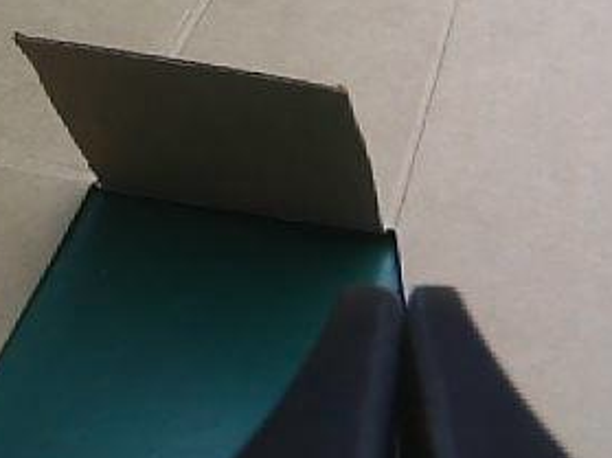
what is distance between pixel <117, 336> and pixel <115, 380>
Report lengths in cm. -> Approximately 1.4 centimetres.
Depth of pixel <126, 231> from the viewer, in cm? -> 34.4 centimetres from the camera.
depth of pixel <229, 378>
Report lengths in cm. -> 31.1 centimetres from the camera.
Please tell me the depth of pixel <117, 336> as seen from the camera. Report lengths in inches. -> I'd estimate 12.6 inches.
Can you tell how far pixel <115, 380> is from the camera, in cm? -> It's 31.1 centimetres away.
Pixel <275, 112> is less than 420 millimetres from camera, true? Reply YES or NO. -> YES
